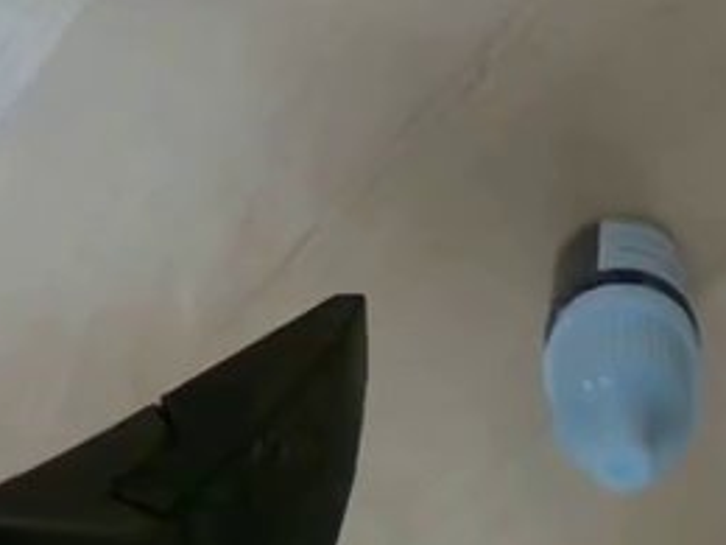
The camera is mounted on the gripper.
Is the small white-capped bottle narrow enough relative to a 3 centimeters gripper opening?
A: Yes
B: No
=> A
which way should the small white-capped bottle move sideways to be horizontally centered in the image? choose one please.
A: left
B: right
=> A
